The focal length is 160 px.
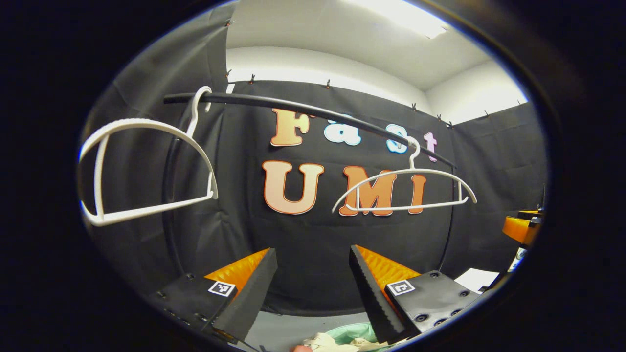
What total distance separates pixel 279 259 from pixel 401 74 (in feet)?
9.231

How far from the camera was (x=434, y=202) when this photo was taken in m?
0.834

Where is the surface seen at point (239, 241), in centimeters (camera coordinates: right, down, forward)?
(-41.3, 41.1, 74.6)

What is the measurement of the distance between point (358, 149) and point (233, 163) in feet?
2.431

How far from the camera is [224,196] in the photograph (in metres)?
0.760

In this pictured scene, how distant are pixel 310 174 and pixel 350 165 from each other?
0.239 m

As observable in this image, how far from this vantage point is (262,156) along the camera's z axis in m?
0.850

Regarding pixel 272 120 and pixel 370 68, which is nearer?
pixel 272 120

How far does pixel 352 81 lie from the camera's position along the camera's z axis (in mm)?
1401

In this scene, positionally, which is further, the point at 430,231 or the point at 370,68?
the point at 370,68

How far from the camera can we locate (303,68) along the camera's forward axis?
120.3 centimetres

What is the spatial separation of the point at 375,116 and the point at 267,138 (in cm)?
73.4

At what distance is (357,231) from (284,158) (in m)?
0.619

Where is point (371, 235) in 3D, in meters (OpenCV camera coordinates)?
(0.336, 0.371, 0.785)

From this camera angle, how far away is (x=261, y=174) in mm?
835

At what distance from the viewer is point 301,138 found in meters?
0.877

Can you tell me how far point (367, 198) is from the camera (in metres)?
0.817

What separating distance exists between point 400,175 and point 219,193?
1.065 metres

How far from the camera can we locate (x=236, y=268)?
91 millimetres

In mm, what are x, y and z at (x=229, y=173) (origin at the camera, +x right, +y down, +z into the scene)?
(-471, -25, 796)
